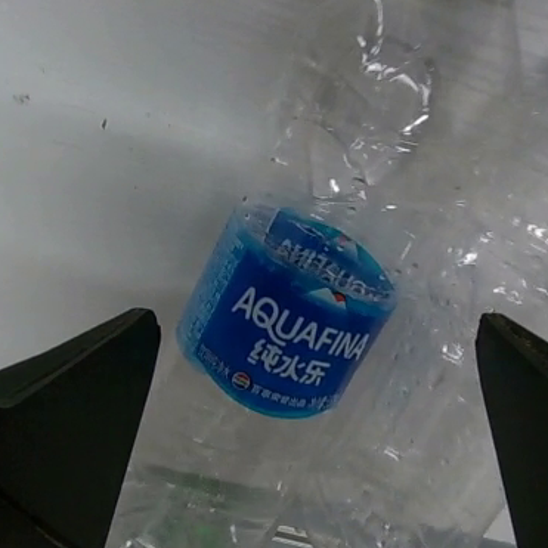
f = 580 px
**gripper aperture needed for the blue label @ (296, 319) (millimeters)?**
Around 51 mm.

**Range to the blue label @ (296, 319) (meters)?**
Around 0.152 m.

